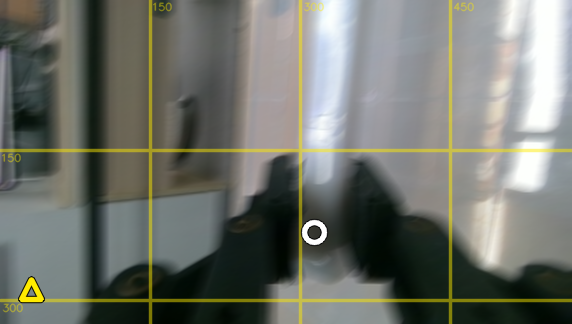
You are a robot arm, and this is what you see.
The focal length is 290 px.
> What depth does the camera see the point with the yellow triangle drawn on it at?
Somewhere near 42.3in.
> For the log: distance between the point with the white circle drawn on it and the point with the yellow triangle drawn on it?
The distance is about 56.4in.
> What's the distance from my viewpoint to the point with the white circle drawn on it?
About 3.9in from the camera.
